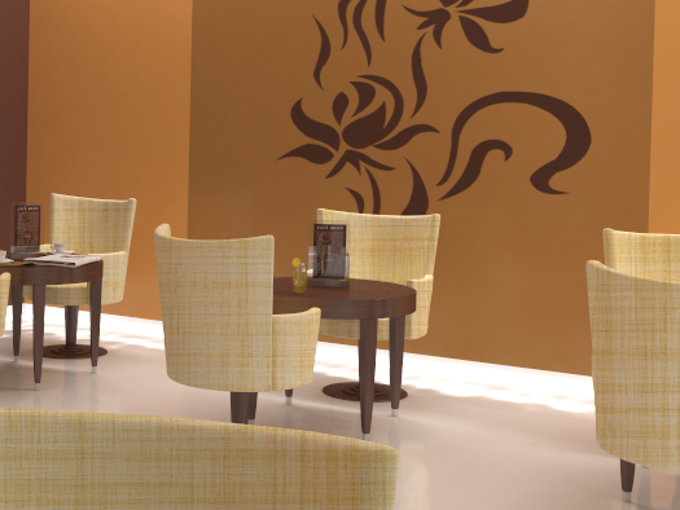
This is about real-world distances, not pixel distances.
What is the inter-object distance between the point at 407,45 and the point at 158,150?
202cm

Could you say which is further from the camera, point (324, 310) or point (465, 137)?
point (465, 137)

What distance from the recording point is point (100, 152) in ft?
27.3

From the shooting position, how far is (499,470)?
204 inches

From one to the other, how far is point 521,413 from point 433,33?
93.5 inches

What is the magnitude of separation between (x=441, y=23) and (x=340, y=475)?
5.78m

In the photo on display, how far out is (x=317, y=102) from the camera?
24.6 feet

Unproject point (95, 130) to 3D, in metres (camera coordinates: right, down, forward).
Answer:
(-1.81, -0.92, 8.33)

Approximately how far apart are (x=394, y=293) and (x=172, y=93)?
119 inches

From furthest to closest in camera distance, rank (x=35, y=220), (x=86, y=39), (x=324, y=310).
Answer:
(x=86, y=39) > (x=35, y=220) > (x=324, y=310)

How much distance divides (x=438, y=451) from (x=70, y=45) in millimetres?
4550

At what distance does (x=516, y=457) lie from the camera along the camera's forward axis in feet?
17.8

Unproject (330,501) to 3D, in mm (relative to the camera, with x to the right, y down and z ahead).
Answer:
(-15, 334, 1601)

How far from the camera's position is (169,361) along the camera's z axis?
16.6 feet

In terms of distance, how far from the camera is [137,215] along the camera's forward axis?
822cm

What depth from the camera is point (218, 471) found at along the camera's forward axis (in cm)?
173

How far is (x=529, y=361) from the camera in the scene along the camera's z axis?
7.00 meters

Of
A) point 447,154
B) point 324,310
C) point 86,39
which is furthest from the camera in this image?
point 86,39

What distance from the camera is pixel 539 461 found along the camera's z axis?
17.6ft

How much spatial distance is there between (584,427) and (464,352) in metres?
1.27

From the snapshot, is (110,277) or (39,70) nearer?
(110,277)

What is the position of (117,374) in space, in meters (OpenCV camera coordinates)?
(-1.32, 0.71, 6.79)

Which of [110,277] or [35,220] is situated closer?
[35,220]
